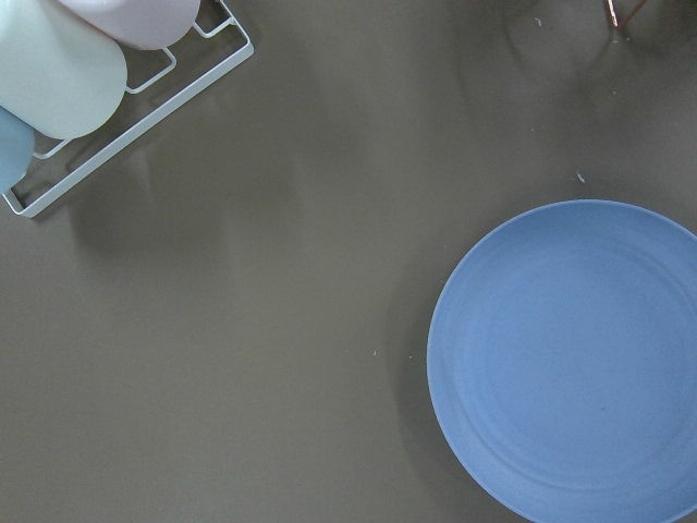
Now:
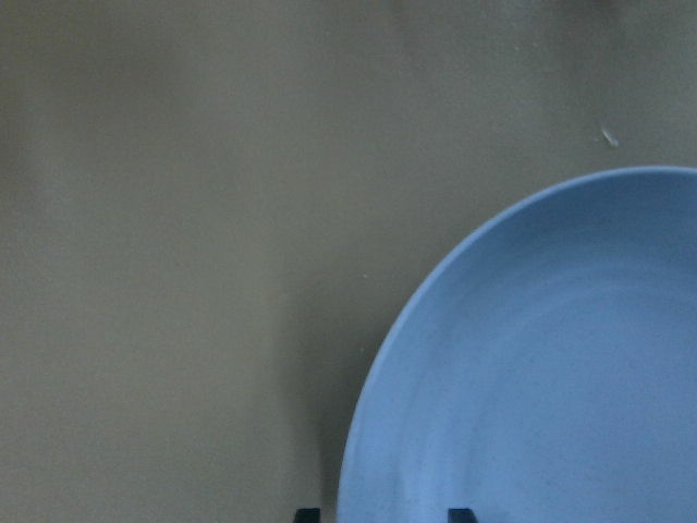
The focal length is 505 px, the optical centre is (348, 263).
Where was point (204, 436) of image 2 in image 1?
[368, 313]
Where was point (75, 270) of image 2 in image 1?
[314, 238]
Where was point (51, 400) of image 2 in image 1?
[305, 293]
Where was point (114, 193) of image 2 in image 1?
[331, 203]
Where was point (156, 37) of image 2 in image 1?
[349, 128]
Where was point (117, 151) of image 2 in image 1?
[332, 184]
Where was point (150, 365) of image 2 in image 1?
[346, 281]
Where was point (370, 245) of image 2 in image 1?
[448, 231]
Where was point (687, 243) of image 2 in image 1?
[611, 236]
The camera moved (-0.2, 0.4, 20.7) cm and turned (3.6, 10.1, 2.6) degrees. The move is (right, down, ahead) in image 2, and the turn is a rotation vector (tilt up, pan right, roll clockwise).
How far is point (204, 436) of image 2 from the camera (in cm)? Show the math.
Match in image 1: (368, 313)
Lens distortion: small
Without the rotation = (368, 313) rotated by (-3.6, -10.1, -2.6) degrees = (281, 347)
Shift in y = 347 - 436 = -89 px
Pixels from centre = 347 - 263 = 84 px
Depth = (focal length * move down - pixels from centre * move ahead) / shift = (505 * 0.4 - 84 * 20.7) / (-89) = (202 - 1738.8) / (-89) = -1536.8 / (-89) = 17.3 cm
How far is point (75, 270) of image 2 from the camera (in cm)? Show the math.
Match in image 1: (314, 238)
Lens distortion: small
Without the rotation = (314, 238) rotated by (-3.6, -10.1, -2.6) degrees = (222, 273)
Shift in x = 222 - 75 = 147 px
Pixels from centre = 222 - 348 = -126 px
Depth = (focal length * move right - pixels from centre * move ahead) / shift = (505 * (-0.2) - (-126) * 20.7) / 147 = (-101 - (-2608.2)) / 147 = 2507.2 / 147 = 17.1 cm
